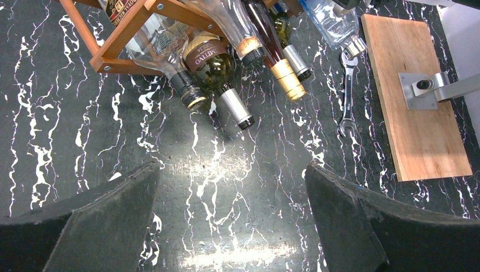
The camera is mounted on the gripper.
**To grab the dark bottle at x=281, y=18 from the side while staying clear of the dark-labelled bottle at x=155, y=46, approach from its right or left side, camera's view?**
right

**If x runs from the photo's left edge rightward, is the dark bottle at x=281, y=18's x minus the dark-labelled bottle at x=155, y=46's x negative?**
no

